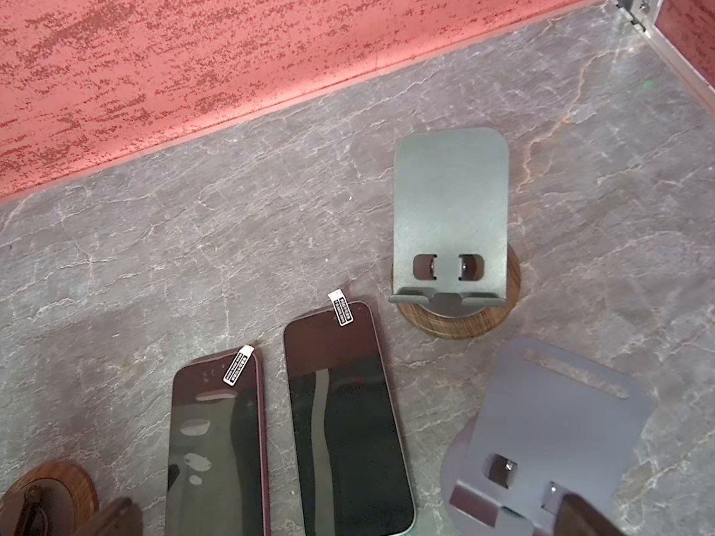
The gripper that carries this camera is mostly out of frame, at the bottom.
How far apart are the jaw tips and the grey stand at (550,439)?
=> 5.2 inches.
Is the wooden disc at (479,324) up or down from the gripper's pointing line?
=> Down.
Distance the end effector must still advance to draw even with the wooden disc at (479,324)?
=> 7.5 inches.
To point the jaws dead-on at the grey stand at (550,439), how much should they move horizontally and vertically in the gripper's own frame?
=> 3.7 inches right, 2.2 inches down.
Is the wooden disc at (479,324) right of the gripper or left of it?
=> Right.
